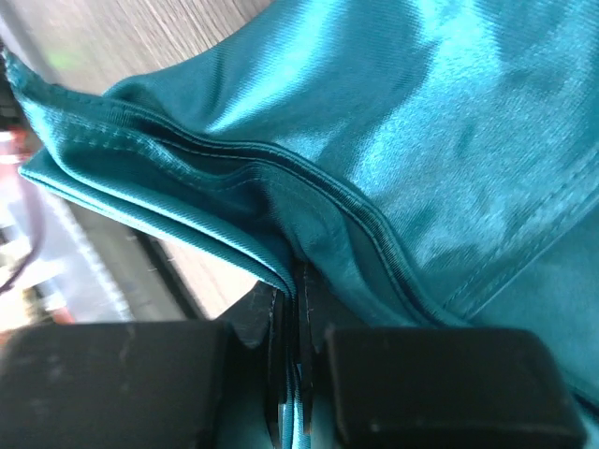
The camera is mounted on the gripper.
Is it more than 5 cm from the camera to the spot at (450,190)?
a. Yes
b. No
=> a.
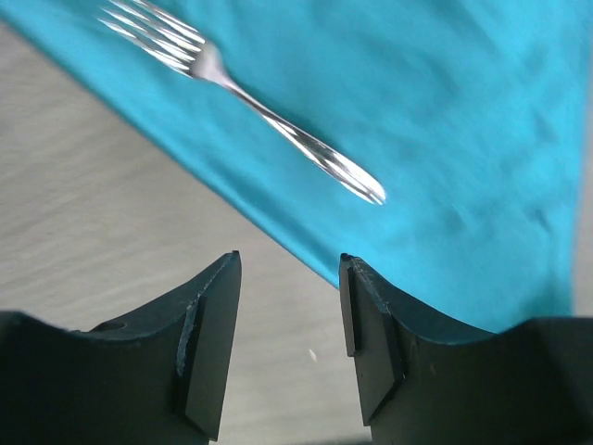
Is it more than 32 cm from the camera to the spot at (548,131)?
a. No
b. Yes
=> a.
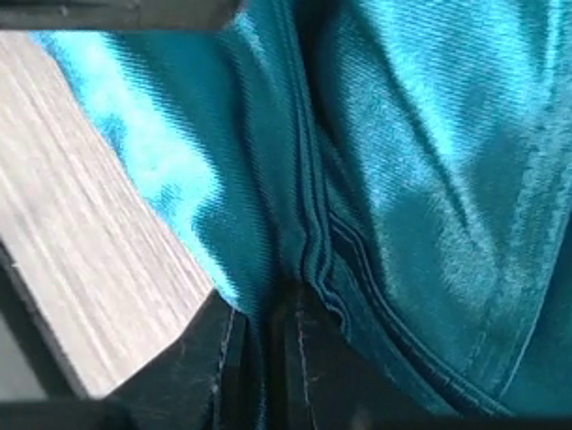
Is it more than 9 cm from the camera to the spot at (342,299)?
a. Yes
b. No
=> a.
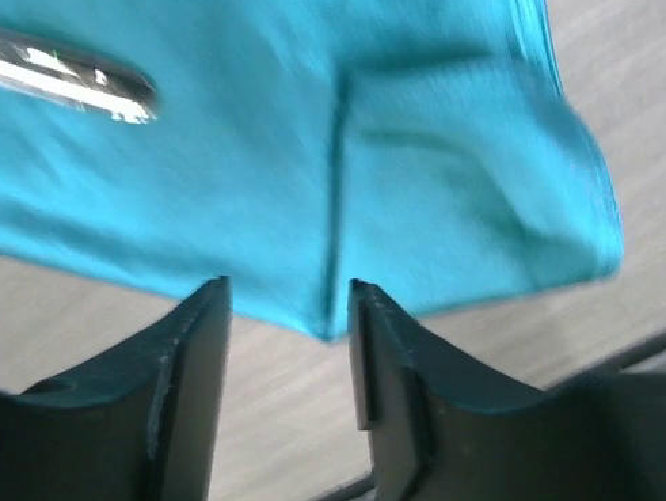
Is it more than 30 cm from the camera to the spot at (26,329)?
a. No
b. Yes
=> a.
